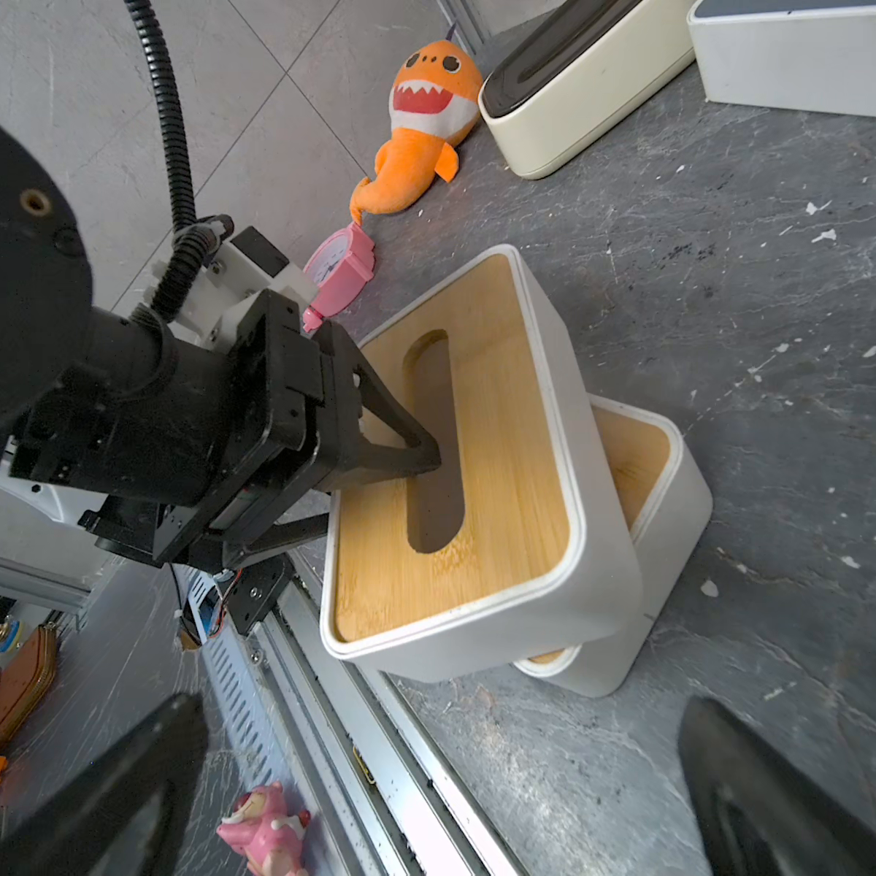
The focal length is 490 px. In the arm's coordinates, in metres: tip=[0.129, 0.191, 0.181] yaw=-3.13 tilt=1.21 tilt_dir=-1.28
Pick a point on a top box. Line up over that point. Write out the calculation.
Top box: at (502, 455)
Where the gripper would land: (687, 788)
Offset right in the picture ≈ -0.015 m
Offset up in the picture ≈ 0.095 m
Picture right, in the arm's axes = (cos(yaw), sin(yaw)) = (cos(-3.13), sin(-3.13)) = (-1.000, -0.012)
Picture up, in the arm's axes = (-sin(yaw), cos(yaw)) = (0.012, -1.000)
Move = offset right × picture right + offset up × picture up = -0.015 × (-1.000, -0.012) + 0.095 × (0.012, -1.000) = (0.016, -0.095) m
New position = tip + move = (0.129, 0.191) + (0.016, -0.095) = (0.145, 0.096) m
Length of the move = √(0.016² + (-0.095)²) = 0.096 m
Lined up already (within 0.02 m)? 0.096 ≥ 0.02, so no
